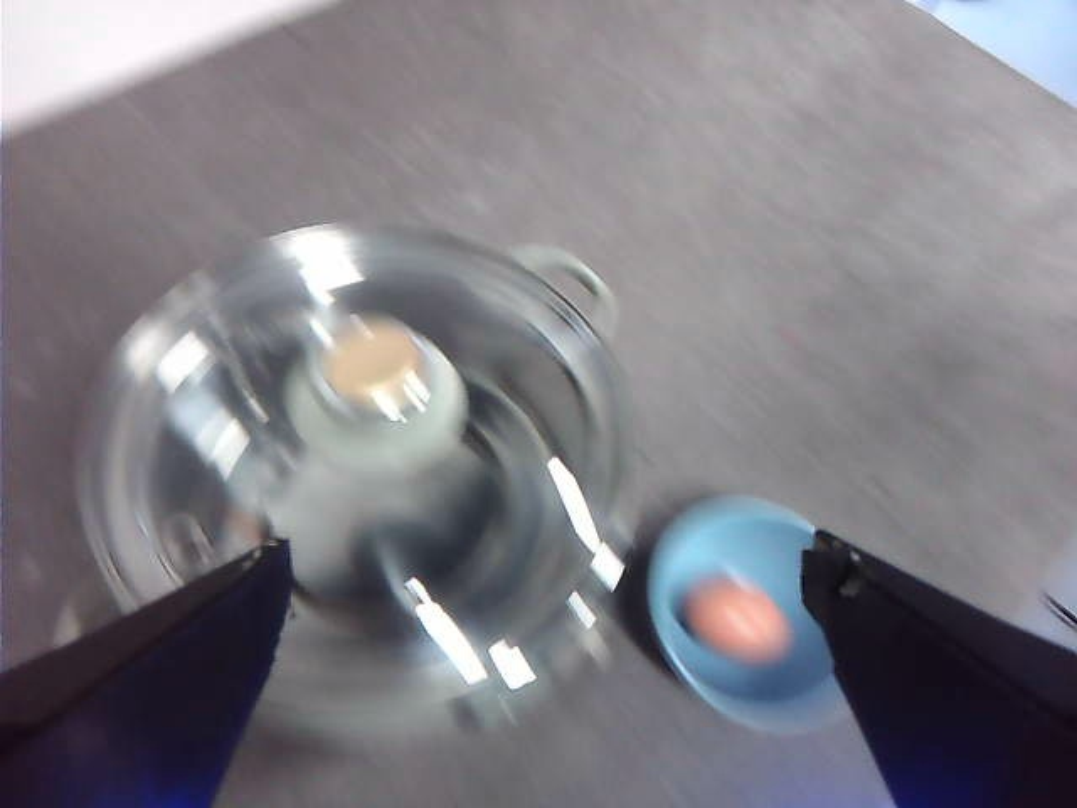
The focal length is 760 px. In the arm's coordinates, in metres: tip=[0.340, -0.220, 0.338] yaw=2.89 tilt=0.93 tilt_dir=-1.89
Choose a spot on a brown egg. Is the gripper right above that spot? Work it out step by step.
Brown egg: pixel (734, 618)
Going straight down, the gripper lands at: (501, 790)
Offset right in the image ≈ 0.122 m
Offset up in the image ≈ 0.078 m
Image right, in the arm's axes = (cos(yaw), sin(yaw)) = (cos(2.89), sin(2.89)) = (-0.969, 0.249)
Image up, in the arm's axes = (-sin(yaw), cos(yaw)) = (-0.249, -0.969)
Move = offset right * image right + offset up * image up = 0.122 * (-0.969, 0.249) + 0.078 * (-0.249, -0.969) = (-0.138, -0.045) m
New position = tip + move = (0.340, -0.220) + (-0.138, -0.045) = (0.202, -0.265) m
Distance to move = sqrt((-0.138)^2 + (-0.045)^2) = 0.145 m
Lined up (within 0.02 m)? 0.145 >= 0.02, so no
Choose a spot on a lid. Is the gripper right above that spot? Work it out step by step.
Lid: pixel (391, 403)
Going straight down, the gripper lands at: (501, 790)
Offset right in the image ≈ -0.053 m
Offset up in the image ≈ 0.117 m
Image right, in the arm's axes = (cos(yaw), sin(yaw)) = (cos(2.89), sin(2.89)) = (-0.969, 0.249)
Image up, in the arm's axes = (-sin(yaw), cos(yaw)) = (-0.249, -0.969)
Move = offset right * image right + offset up * image up = -0.053 * (-0.969, 0.249) + 0.117 * (-0.249, -0.969) = (0.022, -0.127) m
New position = tip + move = (0.340, -0.220) + (0.022, -0.127) = (0.362, -0.347) m
Distance to move = sqrt(0.022^2 + (-0.127)^2) = 0.129 m
Lined up (within 0.02 m)? 0.129 >= 0.02, so no
